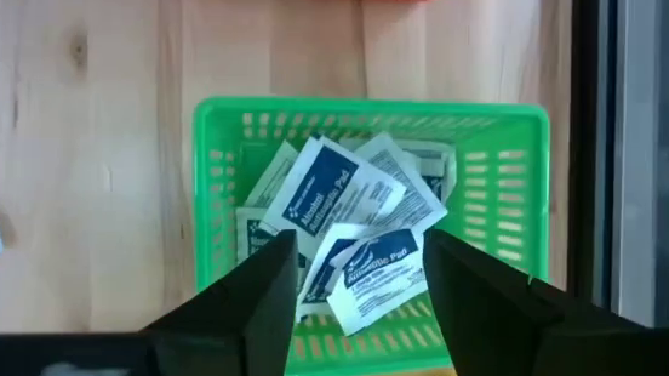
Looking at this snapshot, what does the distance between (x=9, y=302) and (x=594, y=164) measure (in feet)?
1.040

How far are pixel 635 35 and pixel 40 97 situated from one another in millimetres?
332

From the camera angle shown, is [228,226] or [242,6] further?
[242,6]

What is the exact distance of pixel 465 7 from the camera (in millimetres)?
226

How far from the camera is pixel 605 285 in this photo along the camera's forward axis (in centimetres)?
23.2

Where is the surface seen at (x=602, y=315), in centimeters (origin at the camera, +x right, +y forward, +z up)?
(4.2, 6.2, -2.0)

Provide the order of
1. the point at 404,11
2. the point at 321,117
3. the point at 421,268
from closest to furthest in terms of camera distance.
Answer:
the point at 321,117 → the point at 421,268 → the point at 404,11

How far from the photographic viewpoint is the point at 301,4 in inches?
8.19

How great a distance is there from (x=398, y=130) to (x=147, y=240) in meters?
0.136

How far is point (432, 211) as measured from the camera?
0.184m

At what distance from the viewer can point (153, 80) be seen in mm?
195

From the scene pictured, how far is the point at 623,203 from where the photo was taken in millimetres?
231

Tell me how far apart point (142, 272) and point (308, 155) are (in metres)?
0.105

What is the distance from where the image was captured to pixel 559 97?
240 millimetres

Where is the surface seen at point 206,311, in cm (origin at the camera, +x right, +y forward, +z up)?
(-2.1, 6.3, -2.0)

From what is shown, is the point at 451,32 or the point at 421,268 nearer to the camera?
the point at 421,268

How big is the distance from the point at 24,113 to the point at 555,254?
300mm

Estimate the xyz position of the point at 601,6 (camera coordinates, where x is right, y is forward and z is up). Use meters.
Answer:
(0.153, 0.224, 0.103)

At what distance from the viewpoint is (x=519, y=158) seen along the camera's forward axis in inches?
7.31

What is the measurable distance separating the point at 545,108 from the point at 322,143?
0.494ft

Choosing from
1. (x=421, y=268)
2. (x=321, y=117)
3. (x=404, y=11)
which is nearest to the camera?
(x=321, y=117)

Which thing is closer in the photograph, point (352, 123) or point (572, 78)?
point (352, 123)

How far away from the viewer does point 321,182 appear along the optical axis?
0.174m
